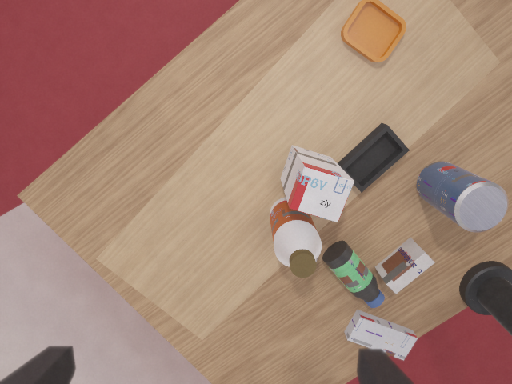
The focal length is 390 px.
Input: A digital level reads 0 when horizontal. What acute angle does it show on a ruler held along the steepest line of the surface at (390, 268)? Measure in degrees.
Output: 90 degrees
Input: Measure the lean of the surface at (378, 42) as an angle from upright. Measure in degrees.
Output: 90 degrees
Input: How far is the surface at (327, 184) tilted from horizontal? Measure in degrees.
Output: 0 degrees
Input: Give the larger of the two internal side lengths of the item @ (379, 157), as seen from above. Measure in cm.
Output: 7.7 cm
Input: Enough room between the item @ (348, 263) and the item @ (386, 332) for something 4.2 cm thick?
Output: No
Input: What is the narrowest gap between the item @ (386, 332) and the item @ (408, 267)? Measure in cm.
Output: 7.3 cm
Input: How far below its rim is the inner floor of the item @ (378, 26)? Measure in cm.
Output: 1.1 cm
